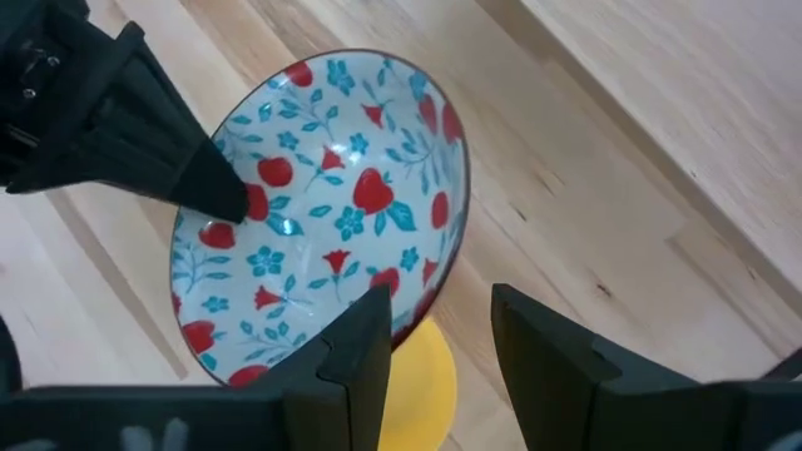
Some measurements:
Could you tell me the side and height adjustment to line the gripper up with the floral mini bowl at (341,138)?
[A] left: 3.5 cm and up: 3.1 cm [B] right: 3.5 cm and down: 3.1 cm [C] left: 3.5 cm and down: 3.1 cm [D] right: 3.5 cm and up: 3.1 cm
[A] left: 3.5 cm and up: 3.1 cm
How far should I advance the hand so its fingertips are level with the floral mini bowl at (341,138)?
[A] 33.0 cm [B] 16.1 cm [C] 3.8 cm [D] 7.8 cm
[D] 7.8 cm
